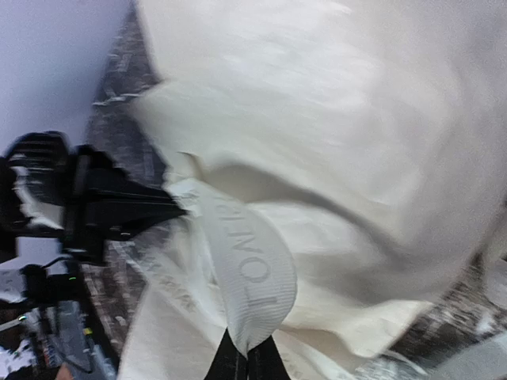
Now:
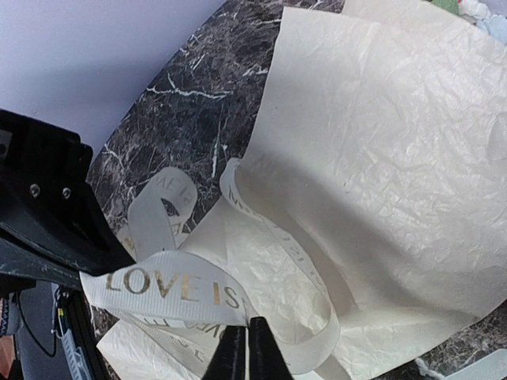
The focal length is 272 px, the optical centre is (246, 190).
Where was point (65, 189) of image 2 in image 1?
moved
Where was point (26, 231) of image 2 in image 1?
moved
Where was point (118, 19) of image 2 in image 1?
[46, 50]
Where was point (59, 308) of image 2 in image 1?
[84, 328]
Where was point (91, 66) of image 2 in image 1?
[39, 102]
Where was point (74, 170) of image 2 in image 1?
moved
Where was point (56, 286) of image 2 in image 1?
[77, 309]
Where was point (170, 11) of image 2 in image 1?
[92, 22]
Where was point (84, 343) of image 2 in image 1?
[108, 353]
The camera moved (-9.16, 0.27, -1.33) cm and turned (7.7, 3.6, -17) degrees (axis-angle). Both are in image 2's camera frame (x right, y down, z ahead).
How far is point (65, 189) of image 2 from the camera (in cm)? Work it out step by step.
In image 1: it moved, so can't triangulate
Depth ≈ 12.1 cm
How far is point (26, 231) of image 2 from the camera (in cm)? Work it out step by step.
In image 1: it moved, so can't triangulate
Depth ≈ 8.5 cm
